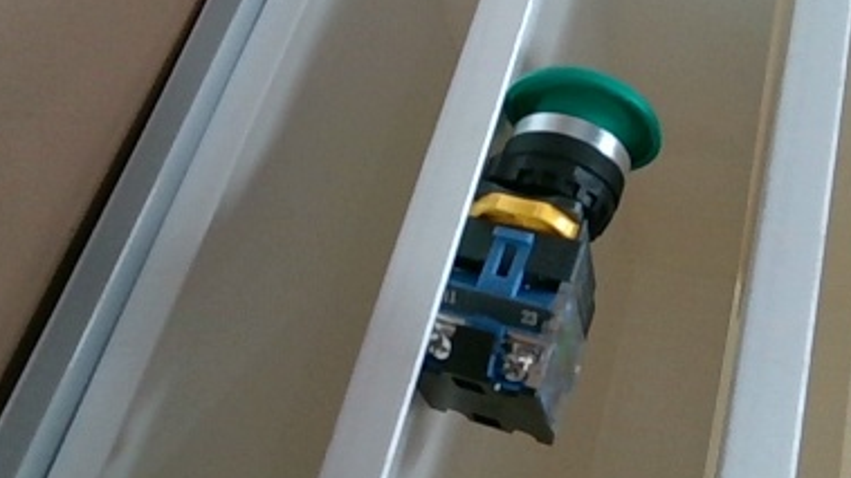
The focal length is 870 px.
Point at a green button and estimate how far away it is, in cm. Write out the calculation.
Position in the image: (587, 95)
Opposite edges: (516, 82), (661, 136)
Apparent size = √((661 - 516)² + (136 - 82)²) = 155 px
Physical size ≈ 3.4 cm
Distance from the camera = focal length · physical size / apparent size = 870 · 3.4 / 155 = 19.1 cm
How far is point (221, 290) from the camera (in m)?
0.21
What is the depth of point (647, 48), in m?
0.29
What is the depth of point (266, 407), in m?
0.23
